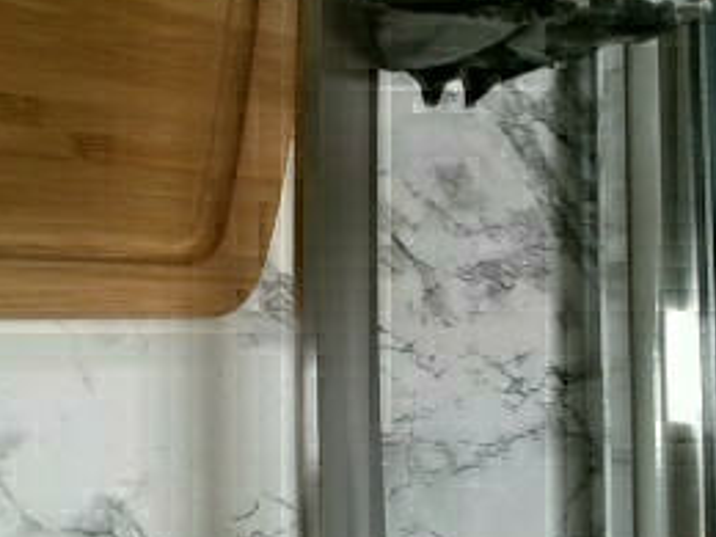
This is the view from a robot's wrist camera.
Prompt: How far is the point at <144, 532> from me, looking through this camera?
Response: The distance from the camera to the point at <144, 532> is 9.3 inches.

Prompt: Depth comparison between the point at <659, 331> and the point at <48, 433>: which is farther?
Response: Ranking the point at <659, 331> and the point at <48, 433> by depth, the farther comes out as the point at <659, 331>.

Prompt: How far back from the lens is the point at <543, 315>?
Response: The point at <543, 315> sits 13.0 inches from the camera.

